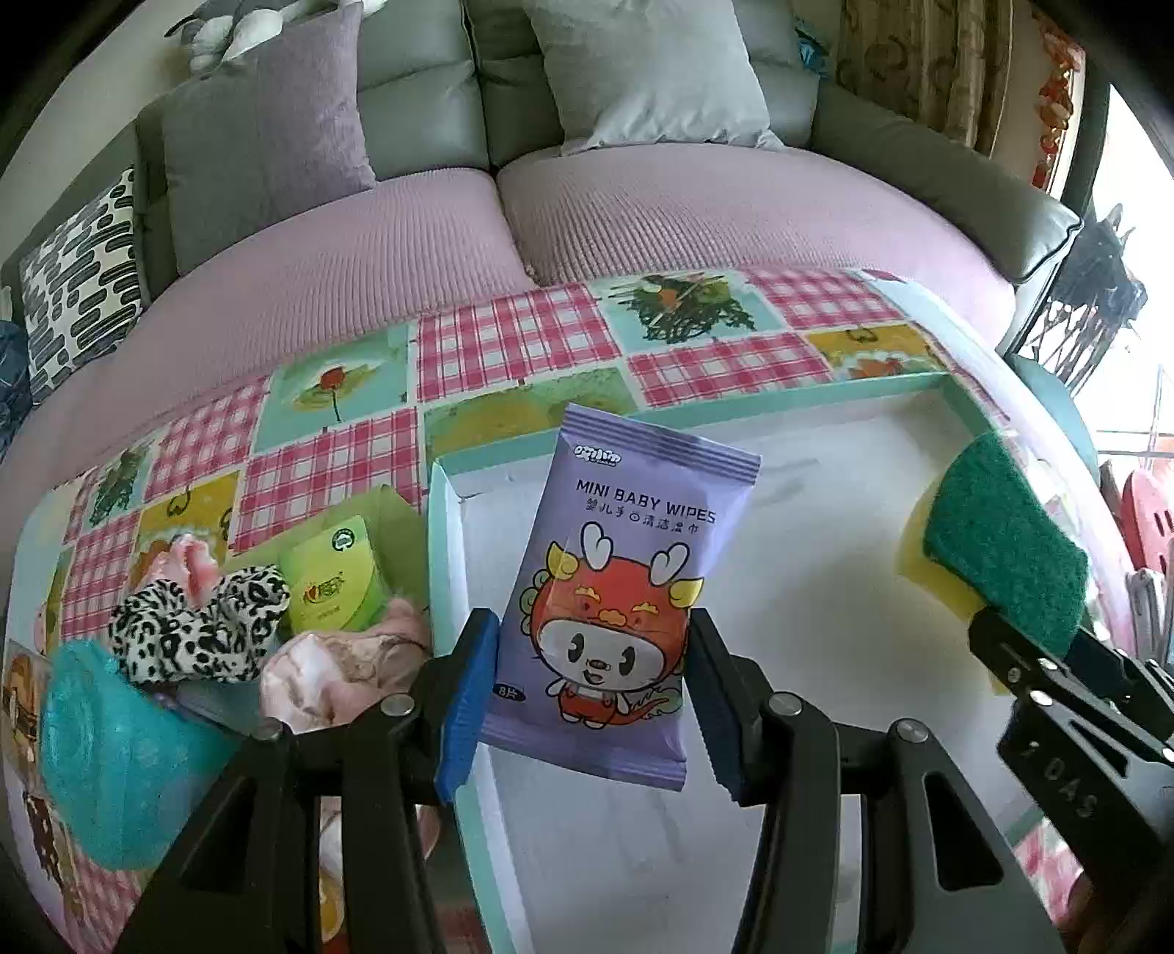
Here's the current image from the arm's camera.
The real width of the wipes packet at (642, 505) is roughly 0.05 m.
The distance between the lens and the wipes packet at (642, 505) is 0.12 m.
